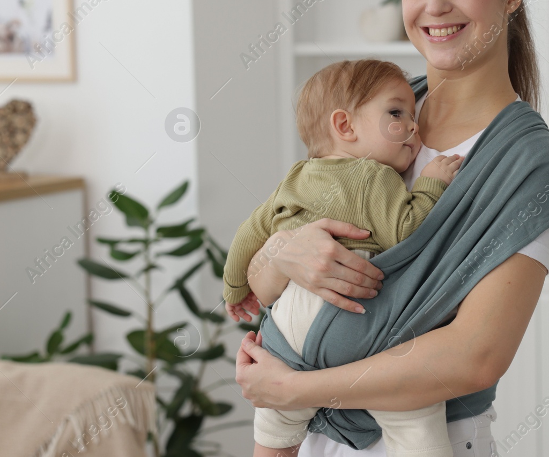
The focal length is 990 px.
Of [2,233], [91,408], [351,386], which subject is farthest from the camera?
[2,233]

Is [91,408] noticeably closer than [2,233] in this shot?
Yes

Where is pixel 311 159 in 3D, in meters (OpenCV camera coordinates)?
(0.05, -0.10, 1.44)

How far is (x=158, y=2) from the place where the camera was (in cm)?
313

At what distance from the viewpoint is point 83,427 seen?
2398 millimetres

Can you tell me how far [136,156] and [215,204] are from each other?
31 centimetres

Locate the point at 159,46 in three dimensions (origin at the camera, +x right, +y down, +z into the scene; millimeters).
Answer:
(-365, -578, 3151)

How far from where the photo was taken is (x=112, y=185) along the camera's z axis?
333cm

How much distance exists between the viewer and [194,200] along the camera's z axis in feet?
10.4

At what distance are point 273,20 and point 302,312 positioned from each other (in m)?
2.24

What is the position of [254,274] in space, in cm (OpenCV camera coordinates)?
(-3, 7, 143)

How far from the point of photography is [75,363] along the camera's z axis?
2.92 m

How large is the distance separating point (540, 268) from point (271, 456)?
470mm

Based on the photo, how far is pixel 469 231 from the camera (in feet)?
4.01

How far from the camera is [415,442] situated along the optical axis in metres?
1.25

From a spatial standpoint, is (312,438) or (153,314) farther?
(153,314)

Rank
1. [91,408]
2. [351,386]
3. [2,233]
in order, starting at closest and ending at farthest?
[351,386], [91,408], [2,233]

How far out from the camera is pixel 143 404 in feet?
8.02

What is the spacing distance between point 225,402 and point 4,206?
3.03 ft

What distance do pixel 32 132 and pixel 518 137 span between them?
8.01 feet

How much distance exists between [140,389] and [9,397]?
1.14ft

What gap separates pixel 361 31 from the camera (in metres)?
3.43
